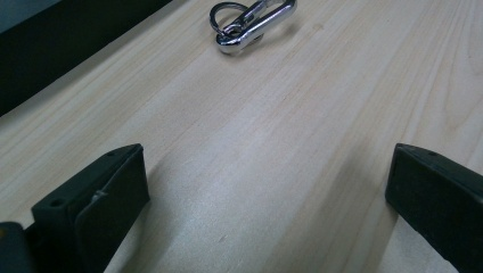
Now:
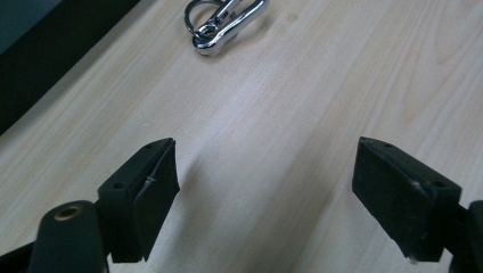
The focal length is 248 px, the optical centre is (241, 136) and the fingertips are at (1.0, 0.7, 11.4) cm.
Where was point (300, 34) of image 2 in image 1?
[326, 41]
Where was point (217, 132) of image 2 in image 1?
[237, 130]
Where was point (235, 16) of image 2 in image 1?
[260, 21]
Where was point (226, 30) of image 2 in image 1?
[251, 30]
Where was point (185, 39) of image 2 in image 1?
[208, 39]
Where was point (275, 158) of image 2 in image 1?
[303, 161]
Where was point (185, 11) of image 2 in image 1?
[210, 14]
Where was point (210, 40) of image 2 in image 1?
[234, 38]
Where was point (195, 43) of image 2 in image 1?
[218, 41]
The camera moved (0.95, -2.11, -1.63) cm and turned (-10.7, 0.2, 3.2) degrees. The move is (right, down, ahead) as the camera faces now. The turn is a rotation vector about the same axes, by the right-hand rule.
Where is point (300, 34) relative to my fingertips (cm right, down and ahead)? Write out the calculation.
Same point in image 1: (326, 41)
Lens distortion: small
Corrected for the turn = (326, 41) rotated by (10.7, -0.2, -3.2) degrees = (326, -22)
Disparity in y = -22 - 34 = -56 px
Pixels from centre = -22 - 136 = -158 px
Depth = (focal length * move down - pixels from centre * move ahead) / disparity = (248 * (-2.11) - (-158) * (-1.63)) / (-56) = (-523.28 - 257.54) / (-56) = -780.82 / (-56) = 13.9 cm
Right of the camera = (x - centre x) * depth / focal length = (300 - 241) * 13.9 / 248 = 3.3 cm
Down from the camera = (y - centre y) * depth / focal length = (34 - 136) * 13.9 / 248 = -5.7 cm
From the fingertips = (right, down, depth) - fingertips = (3.3, -5.7, 13.9) - (1.0, 0.7, 11.4) = (2.3, -6.4, 2.5) cm
Would closing now pinch that exact spot? no
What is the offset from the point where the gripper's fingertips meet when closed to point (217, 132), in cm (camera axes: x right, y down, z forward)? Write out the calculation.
Same point in image 1: (237, 130)
Lens distortion: small
Corrected for the turn = (237, 130) rotated by (10.7, -0.2, -3.2) degrees = (234, 83)
Disparity in y = 83 - 132 = -49 px
Pixels from centre = 83 - 136 = -53 px
Depth = (focal length * move down - pixels from centre * move ahead) / disparity = (248 * (-2.11) - (-53) * (-1.63)) / (-49) = (-523.28 - 86.39) / (-49) = -609.67 / (-49) = 12.4 cm
Right of the camera = (x - centre x) * depth / focal length = (217 - 241) * 12.4 / 248 = -1.2 cm
Down from the camera = (y - centre y) * depth / focal length = (132 - 136) * 12.4 / 248 = -0.2 cm
From the fingertips = (right, down, depth) - fingertips = (-1.2, -0.2, 12.4) - (1.0, 0.7, 11.4) = (-2.2, -0.9, 1.0) cm
Would closing now pinch that exact spot? maybe
